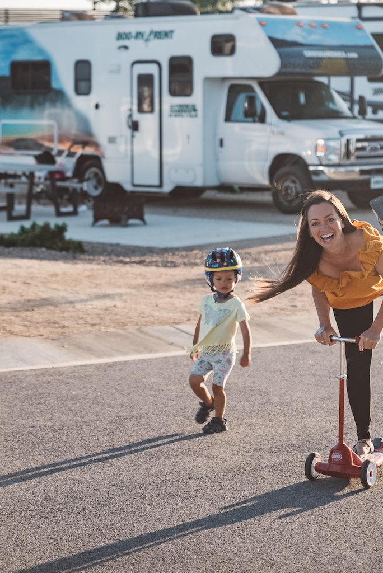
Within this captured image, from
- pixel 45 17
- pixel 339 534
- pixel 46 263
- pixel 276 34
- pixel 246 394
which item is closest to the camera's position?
pixel 339 534

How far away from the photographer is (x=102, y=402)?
6874 mm

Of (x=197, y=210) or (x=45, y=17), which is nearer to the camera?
(x=197, y=210)

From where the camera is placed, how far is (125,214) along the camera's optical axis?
1610cm

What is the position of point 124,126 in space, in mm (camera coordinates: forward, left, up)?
(18269, 1148, 2752)

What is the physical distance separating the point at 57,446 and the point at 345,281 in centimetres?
192

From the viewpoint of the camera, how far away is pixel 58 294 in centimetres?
1052

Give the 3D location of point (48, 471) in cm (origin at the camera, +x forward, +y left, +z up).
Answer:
(560, 75, -96)

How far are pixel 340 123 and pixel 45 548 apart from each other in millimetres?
13474

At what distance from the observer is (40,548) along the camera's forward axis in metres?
4.63

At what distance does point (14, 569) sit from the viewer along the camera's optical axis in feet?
14.5

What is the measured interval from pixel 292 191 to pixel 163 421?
36.2 feet

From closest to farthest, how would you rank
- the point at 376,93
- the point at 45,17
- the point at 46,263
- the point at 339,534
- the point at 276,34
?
the point at 339,534 < the point at 46,263 < the point at 276,34 < the point at 376,93 < the point at 45,17

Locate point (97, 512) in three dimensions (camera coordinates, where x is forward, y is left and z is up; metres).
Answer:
(5.04, 0.44, -1.06)

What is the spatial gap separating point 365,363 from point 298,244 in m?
0.74

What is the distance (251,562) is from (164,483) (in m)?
1.03

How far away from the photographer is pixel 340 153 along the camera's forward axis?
1661cm

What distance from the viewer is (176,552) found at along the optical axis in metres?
4.59

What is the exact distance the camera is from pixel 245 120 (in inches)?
681

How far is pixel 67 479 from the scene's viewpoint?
5474 mm

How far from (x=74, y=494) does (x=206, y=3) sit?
32.7 m

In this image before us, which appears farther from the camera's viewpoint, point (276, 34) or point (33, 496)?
point (276, 34)

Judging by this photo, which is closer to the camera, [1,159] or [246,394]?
[246,394]
